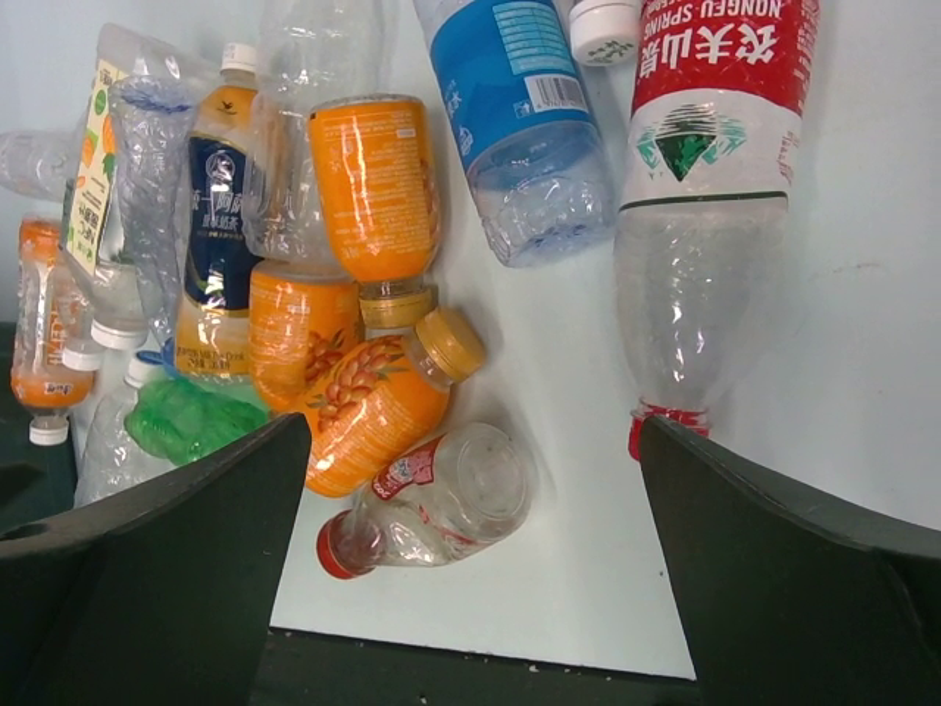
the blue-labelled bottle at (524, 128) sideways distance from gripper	21mm to the right
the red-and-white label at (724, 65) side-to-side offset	85mm to the right
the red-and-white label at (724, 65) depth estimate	192mm
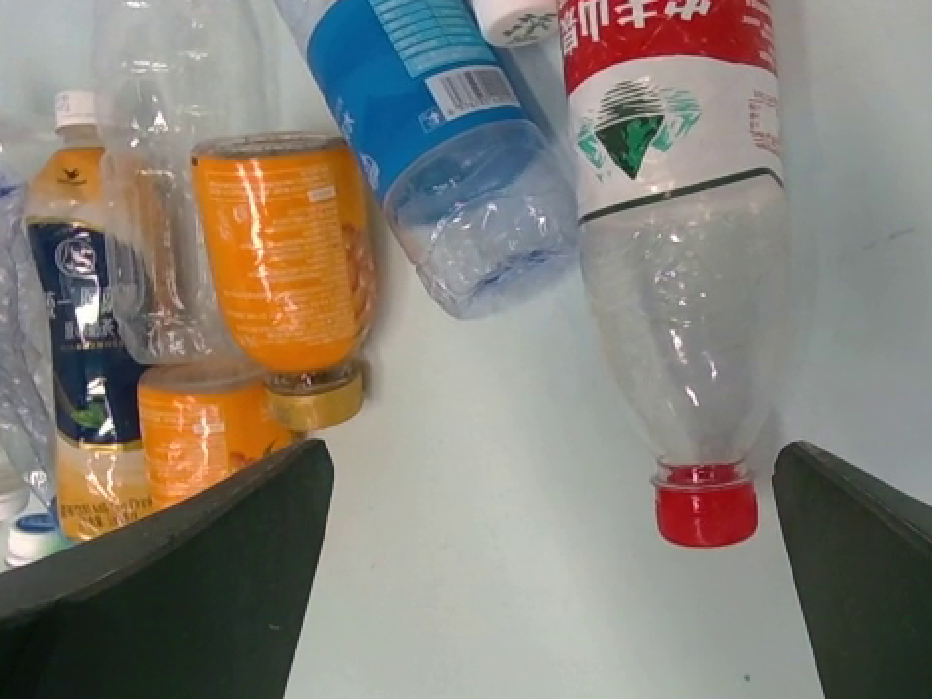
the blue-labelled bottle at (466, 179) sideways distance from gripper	28mm to the left
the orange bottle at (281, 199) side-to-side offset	97mm to the left
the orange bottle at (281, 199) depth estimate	276mm
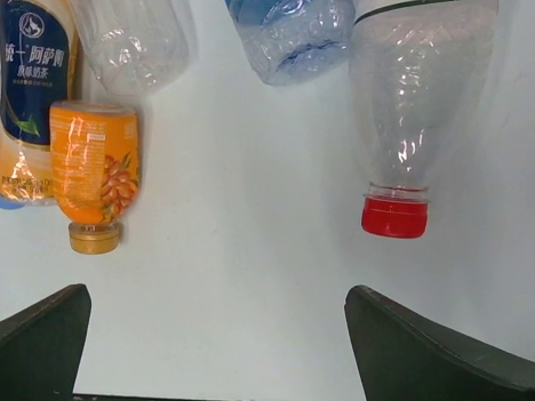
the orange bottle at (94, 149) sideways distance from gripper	90mm to the left
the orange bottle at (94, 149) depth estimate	323mm
